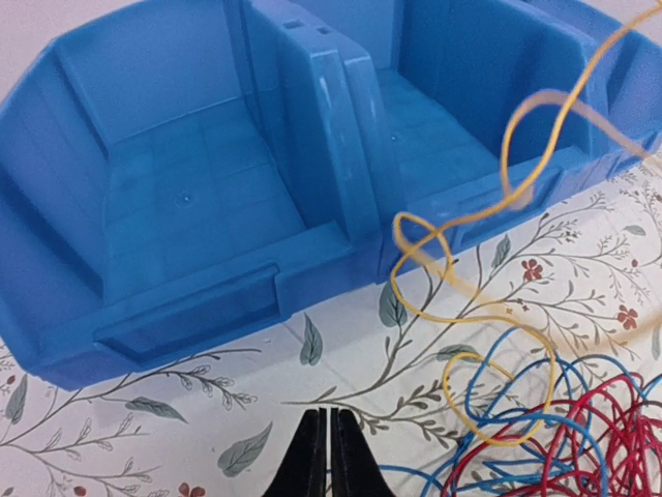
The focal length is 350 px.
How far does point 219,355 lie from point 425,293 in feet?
0.36

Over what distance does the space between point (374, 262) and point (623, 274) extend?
18.0 cm

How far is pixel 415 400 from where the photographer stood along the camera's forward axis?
14.5 cm

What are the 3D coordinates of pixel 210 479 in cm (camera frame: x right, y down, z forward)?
(-5.1, 10.3, 12.5)

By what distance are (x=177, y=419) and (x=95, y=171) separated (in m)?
0.18

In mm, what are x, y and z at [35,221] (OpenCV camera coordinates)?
(-133, -10, 122)

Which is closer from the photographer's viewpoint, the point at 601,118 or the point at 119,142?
the point at 601,118

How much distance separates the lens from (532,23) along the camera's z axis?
16.1 cm

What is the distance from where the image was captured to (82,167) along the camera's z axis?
194 millimetres

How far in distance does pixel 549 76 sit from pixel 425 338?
17.0 centimetres

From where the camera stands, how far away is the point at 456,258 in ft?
0.63

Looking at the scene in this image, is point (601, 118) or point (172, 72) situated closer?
point (601, 118)

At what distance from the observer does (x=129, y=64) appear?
21.9 centimetres

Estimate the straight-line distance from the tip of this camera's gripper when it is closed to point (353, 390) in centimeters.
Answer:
5.9

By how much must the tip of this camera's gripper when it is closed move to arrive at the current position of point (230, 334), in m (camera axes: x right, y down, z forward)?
(-0.041, -0.014, 0.045)

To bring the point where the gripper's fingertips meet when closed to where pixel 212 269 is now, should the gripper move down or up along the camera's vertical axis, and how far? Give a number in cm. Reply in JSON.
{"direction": "up", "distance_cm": 4.3}

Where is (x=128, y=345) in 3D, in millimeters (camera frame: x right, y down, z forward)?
(-75, 38, 115)

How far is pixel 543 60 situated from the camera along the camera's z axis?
16.6 centimetres

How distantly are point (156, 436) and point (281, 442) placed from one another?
6.0 cm

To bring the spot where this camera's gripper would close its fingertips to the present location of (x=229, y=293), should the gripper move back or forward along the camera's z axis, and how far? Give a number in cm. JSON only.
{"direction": "forward", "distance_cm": 2.3}

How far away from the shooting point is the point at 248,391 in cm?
15.0

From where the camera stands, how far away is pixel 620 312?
16.1 cm

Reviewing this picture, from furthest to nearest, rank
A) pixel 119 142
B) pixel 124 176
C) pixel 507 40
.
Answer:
pixel 119 142 > pixel 124 176 > pixel 507 40

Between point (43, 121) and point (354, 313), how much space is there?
20.5cm

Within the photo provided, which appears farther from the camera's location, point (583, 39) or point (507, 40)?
point (507, 40)

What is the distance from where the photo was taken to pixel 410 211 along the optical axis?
0.426ft

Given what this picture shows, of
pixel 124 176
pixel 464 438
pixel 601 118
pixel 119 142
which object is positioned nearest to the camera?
pixel 464 438
